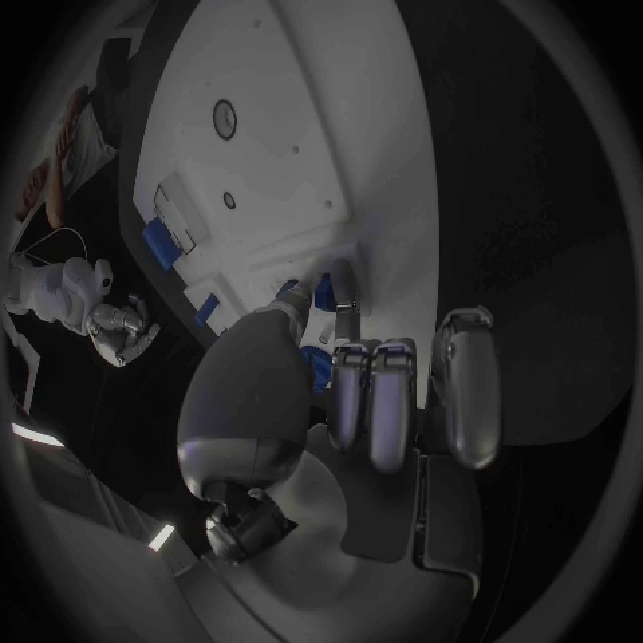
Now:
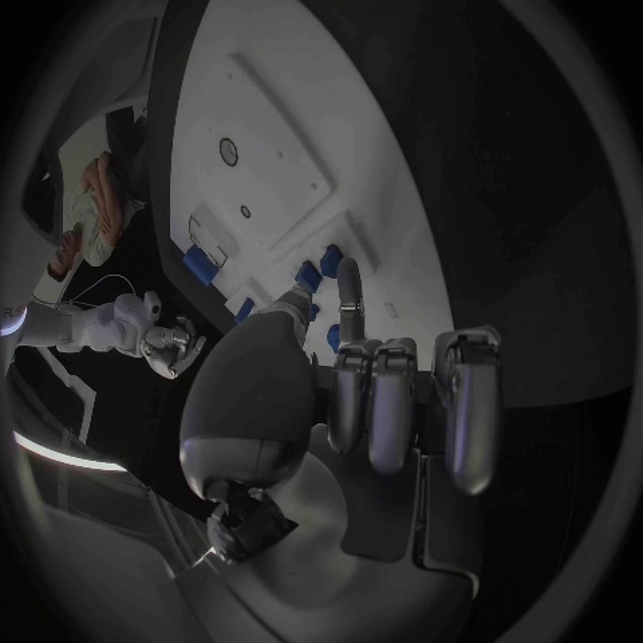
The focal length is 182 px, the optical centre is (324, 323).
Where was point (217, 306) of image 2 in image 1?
[176, 293]
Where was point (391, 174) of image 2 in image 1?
[420, 225]
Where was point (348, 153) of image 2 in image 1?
[380, 182]
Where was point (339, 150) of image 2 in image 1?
[370, 174]
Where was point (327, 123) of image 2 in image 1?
[366, 137]
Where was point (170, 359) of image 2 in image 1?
[118, 344]
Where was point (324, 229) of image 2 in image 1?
[326, 255]
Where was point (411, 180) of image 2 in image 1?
[438, 238]
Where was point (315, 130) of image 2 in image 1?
[348, 137]
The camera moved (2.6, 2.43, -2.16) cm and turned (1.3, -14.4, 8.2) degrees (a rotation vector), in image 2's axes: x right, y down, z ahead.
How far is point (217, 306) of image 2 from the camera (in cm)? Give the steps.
Match in image 1: (176, 293)
Lens distortion: too large to triangulate
Depth ≈ 43.7 cm
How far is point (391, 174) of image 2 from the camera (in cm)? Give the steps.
Match in image 1: (420, 225)
Lens distortion: too large to triangulate
Depth ≈ 9.8 cm
